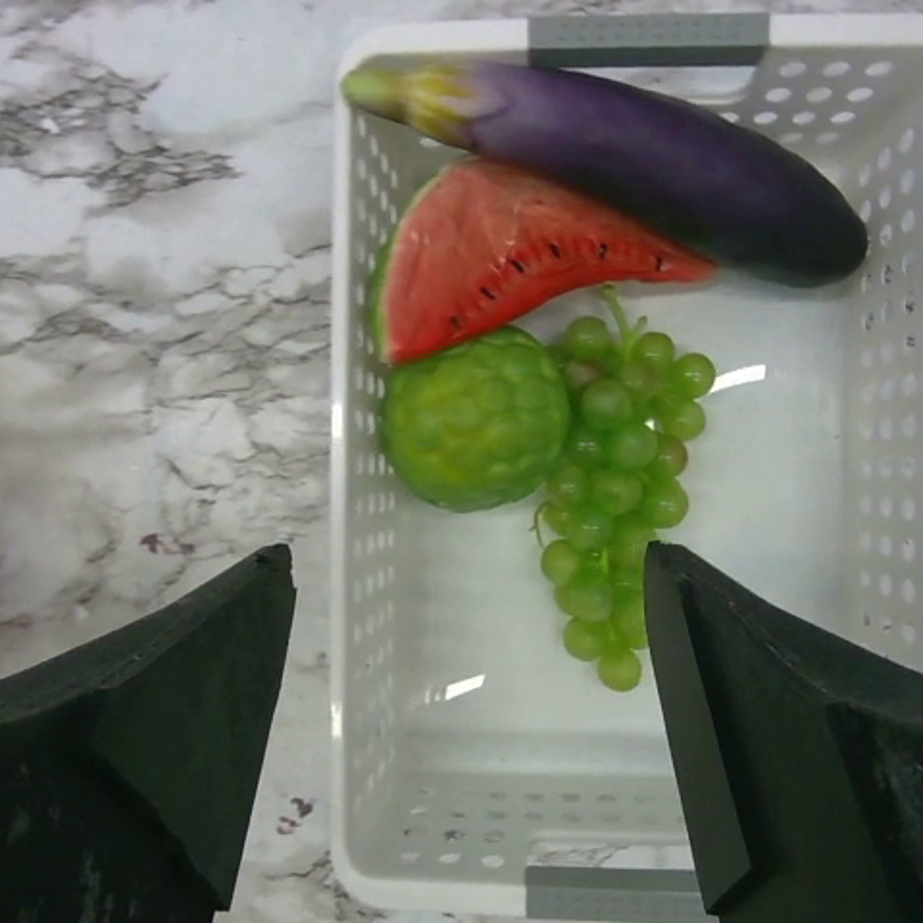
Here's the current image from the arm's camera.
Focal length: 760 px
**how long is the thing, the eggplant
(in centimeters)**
It's 17.5cm long.

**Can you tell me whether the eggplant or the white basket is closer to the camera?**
Should be the eggplant.

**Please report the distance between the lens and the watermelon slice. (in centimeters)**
It's about 27.4cm away.

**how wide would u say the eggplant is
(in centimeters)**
Looks like 3.7cm.

